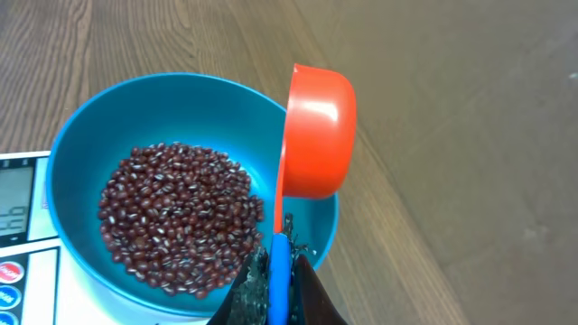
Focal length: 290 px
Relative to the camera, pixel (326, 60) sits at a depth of five hundred fifty-four millimetres.
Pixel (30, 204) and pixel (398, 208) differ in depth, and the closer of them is pixel (30, 204).
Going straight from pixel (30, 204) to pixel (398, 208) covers three hundred seventy-six millimetres.
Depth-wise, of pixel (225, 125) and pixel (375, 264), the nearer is pixel (225, 125).
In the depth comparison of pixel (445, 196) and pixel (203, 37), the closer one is pixel (445, 196).
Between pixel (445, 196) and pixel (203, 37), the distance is three hundred ninety-six millimetres.
